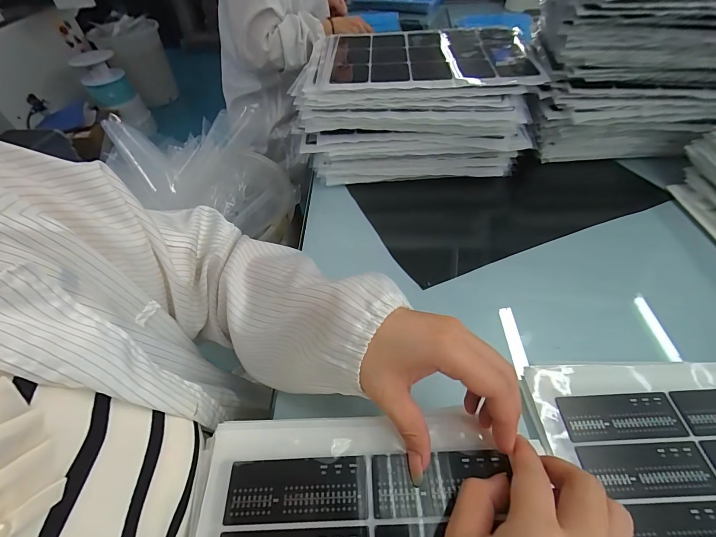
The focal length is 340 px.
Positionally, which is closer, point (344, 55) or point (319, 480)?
point (319, 480)

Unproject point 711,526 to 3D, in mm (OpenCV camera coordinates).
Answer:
(246, 180, 233)

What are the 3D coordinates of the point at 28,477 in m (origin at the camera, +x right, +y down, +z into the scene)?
(-0.146, 0.093, 0.149)

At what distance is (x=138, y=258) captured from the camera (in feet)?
0.84

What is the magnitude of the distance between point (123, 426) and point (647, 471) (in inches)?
14.61

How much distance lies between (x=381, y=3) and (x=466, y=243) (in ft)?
3.02

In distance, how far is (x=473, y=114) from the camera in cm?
42.0

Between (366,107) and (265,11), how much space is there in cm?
49.3

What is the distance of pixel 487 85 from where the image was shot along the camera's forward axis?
40.7 cm

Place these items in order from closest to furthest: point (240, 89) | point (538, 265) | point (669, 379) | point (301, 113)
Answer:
point (669, 379), point (301, 113), point (538, 265), point (240, 89)

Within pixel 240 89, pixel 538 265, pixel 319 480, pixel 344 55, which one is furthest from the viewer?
pixel 240 89

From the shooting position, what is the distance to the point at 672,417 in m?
0.28

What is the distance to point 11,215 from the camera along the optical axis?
18.4 centimetres

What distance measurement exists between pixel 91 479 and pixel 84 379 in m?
0.05

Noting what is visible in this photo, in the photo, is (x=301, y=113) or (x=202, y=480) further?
(x=301, y=113)

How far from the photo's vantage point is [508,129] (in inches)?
16.88

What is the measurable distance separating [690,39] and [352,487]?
560 millimetres

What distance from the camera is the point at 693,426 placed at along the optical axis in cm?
27.4

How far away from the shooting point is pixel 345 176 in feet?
1.67

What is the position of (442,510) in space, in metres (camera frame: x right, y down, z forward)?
(0.053, 0.154, 0.213)

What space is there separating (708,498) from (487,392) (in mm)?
201

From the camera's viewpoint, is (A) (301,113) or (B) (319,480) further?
(A) (301,113)

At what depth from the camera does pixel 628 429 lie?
10.84 inches
